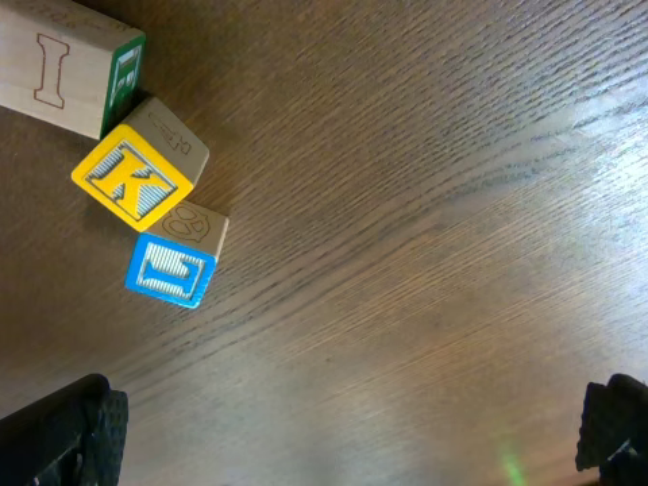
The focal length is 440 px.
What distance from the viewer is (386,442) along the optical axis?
0.304 metres

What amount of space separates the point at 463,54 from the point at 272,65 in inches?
2.72

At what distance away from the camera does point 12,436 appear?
0.065 meters

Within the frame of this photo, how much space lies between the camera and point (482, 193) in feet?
0.623

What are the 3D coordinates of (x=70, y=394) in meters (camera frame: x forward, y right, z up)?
(0.078, -0.045, -0.027)

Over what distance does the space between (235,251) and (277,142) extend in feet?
0.190

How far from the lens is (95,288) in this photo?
0.214 m

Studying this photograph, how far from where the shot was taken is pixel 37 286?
21.3 cm

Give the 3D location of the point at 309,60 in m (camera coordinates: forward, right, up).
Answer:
(0.156, -0.005, 0.065)

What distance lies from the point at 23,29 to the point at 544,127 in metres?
0.179

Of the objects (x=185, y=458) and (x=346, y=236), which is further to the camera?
(x=185, y=458)

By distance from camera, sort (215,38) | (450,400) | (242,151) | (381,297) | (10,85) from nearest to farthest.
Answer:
(10,85), (215,38), (242,151), (381,297), (450,400)

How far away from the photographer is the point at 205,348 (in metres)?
0.242

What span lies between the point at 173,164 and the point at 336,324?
12.6 cm

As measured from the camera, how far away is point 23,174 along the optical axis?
0.178 m

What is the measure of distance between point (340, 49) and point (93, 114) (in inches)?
3.31

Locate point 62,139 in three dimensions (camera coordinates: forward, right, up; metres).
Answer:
(0.170, -0.101, 0.040)

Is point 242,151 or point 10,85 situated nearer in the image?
point 10,85

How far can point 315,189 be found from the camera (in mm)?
187

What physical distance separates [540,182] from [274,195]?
115mm

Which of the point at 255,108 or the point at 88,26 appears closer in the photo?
the point at 88,26

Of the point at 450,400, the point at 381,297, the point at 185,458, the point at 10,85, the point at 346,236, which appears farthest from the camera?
the point at 185,458

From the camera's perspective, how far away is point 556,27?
152 millimetres
